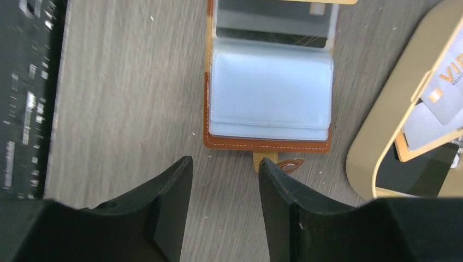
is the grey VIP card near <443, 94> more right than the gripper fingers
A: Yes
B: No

A

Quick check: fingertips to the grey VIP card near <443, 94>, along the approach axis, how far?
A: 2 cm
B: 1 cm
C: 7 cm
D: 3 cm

C

